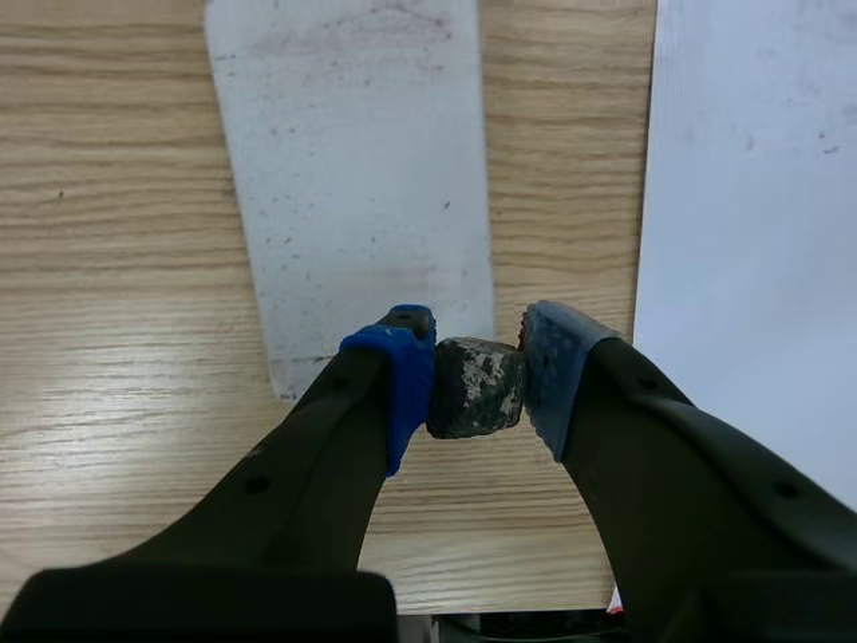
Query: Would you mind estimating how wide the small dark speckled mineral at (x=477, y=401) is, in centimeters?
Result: 2.2cm
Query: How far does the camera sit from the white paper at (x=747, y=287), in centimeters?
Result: 14.3cm
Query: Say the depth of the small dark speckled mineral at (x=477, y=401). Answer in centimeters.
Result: 12.6cm
